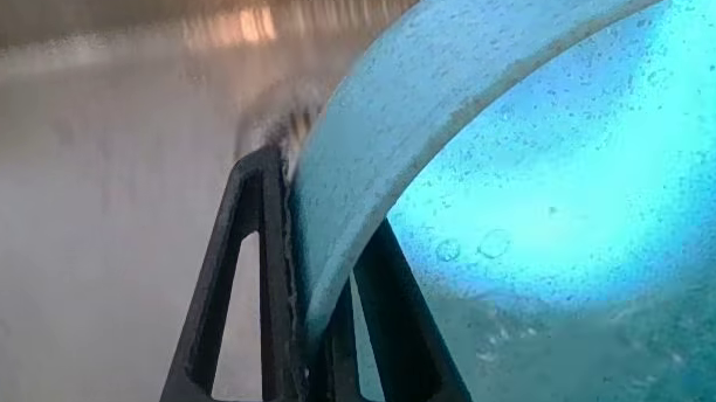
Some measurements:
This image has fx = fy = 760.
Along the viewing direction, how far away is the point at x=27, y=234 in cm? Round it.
43 centimeters
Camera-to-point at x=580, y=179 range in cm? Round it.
18 centimeters
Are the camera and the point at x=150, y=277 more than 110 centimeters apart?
Nope
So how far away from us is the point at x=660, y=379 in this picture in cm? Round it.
19 centimeters
